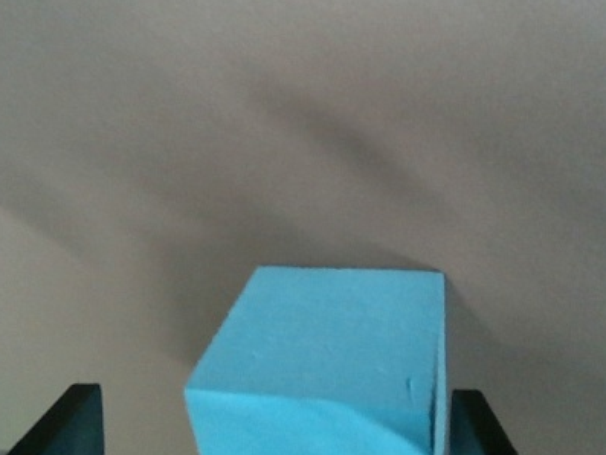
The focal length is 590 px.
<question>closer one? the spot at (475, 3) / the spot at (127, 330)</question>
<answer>The spot at (475, 3).</answer>
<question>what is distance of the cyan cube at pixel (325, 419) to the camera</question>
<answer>14.2 cm.</answer>
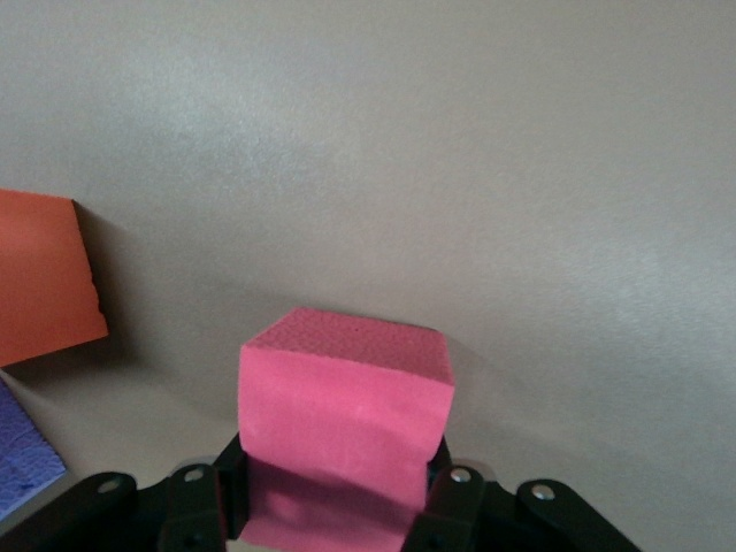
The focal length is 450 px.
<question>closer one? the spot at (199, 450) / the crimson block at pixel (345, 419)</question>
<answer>The crimson block at pixel (345, 419).</answer>
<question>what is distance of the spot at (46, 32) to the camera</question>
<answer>18.2 cm.</answer>
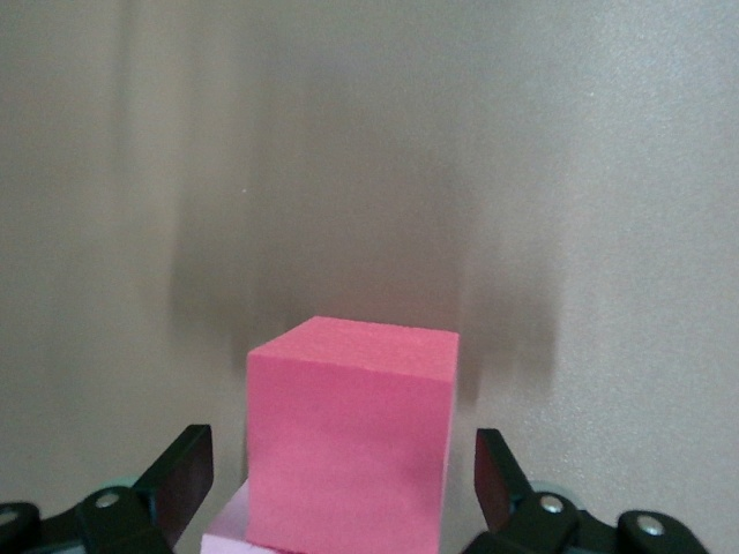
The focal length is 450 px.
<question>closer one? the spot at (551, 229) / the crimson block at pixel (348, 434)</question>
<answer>The crimson block at pixel (348, 434).</answer>
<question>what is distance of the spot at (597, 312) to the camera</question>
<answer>16.1 cm.</answer>
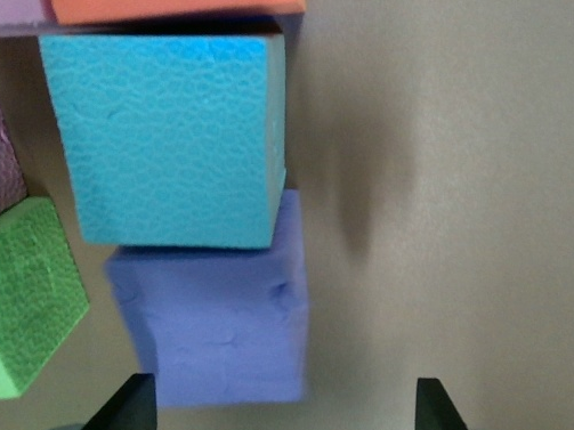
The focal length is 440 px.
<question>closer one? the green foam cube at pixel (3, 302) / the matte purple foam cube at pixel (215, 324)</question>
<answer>The matte purple foam cube.</answer>
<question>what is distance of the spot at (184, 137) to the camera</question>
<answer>12.2 cm.</answer>
